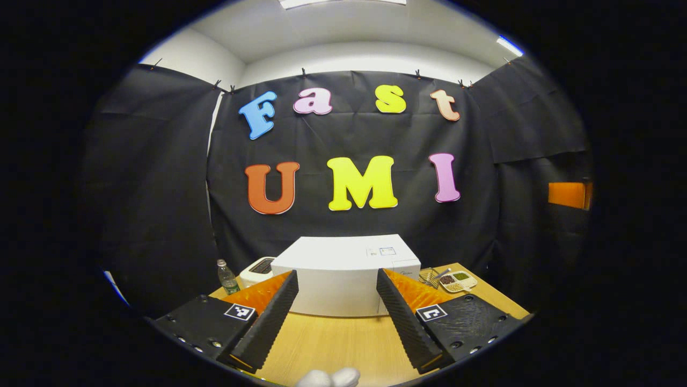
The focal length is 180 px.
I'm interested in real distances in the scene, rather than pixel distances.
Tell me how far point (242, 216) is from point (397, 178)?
0.830 m

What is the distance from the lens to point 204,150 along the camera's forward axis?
69.6cm

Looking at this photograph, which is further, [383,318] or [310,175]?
[310,175]

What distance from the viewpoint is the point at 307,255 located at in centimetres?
45.3

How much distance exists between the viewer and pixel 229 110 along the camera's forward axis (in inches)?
31.30

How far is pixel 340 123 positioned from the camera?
82.5 cm

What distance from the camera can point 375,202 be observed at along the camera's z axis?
0.829 metres

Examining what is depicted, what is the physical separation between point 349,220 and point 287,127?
643 mm

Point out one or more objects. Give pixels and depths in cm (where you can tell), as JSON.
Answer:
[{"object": "bottle", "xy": [226, 276], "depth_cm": 39.3}, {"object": "microwave", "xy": [343, 274], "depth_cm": 37.0}, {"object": "table", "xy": [333, 344]}]

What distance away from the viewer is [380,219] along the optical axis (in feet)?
2.695

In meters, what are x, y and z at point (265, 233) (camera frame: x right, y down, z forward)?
(-0.384, 0.218, 0.792)

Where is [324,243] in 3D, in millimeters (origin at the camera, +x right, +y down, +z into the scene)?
(-58, 185, 559)

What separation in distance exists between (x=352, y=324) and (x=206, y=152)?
111.2 centimetres

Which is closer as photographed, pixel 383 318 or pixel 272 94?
pixel 383 318

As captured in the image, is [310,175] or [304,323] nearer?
[304,323]

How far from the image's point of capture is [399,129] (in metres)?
0.825

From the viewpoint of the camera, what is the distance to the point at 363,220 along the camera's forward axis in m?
0.827

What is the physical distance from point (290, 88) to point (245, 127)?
0.388m
